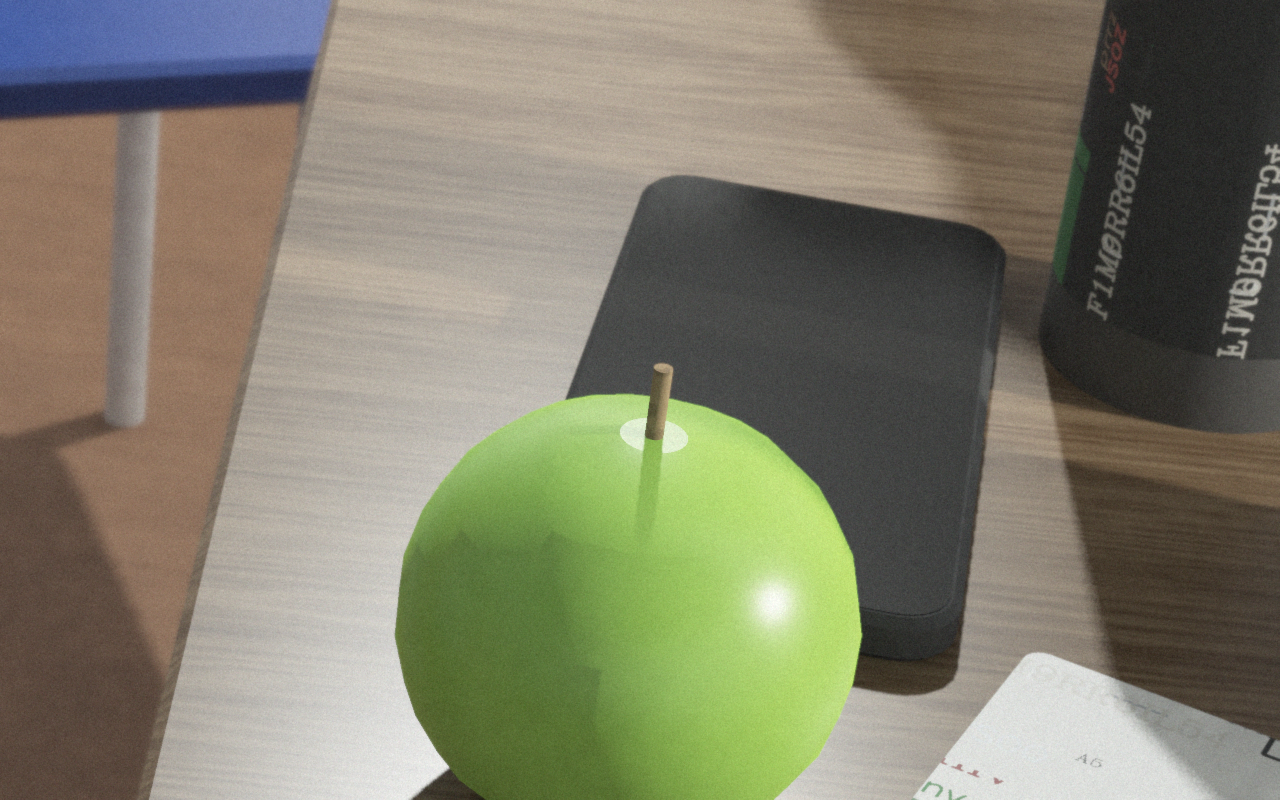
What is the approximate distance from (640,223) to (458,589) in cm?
18.5

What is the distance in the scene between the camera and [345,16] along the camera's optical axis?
67.4 centimetres

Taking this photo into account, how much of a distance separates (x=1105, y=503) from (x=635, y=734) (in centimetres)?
15.3

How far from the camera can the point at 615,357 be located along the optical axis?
0.541 metres

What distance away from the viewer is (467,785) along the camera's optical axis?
427mm

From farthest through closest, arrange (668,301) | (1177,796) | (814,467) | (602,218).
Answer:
(602,218)
(668,301)
(814,467)
(1177,796)

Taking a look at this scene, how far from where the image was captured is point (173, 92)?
1722 millimetres

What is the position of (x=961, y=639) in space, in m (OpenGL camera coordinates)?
(0.049, -0.037, -0.493)

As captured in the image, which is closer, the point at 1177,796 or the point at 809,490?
the point at 809,490

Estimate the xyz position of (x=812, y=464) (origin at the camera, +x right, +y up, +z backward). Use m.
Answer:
(0.028, -0.010, -0.518)

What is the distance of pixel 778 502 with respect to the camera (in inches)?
16.43

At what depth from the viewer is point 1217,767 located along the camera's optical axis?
470 millimetres

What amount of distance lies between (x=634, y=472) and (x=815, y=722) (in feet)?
0.134

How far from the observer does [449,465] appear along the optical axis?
52.0cm

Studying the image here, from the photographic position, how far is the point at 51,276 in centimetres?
245.6

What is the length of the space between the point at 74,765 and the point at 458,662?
5.117ft

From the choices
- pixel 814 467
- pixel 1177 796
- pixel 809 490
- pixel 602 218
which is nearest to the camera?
pixel 809 490

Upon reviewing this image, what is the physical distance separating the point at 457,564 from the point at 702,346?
142 millimetres

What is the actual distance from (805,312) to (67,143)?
7.101ft

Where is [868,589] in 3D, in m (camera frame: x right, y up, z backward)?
(0.035, -0.029, -0.487)

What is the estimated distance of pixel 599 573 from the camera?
1.327ft

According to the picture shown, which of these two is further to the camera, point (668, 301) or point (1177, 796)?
point (668, 301)

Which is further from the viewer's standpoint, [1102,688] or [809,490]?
[1102,688]
